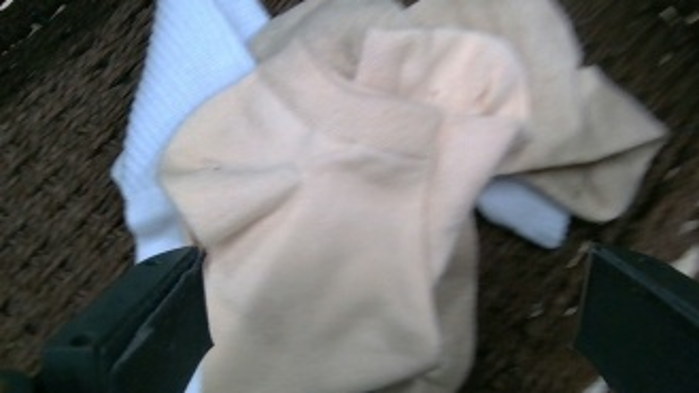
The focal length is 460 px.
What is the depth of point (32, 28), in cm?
19.1
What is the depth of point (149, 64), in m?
0.166
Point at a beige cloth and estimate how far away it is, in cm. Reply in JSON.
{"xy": [330, 164], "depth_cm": 16.1}
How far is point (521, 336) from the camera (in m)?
0.193
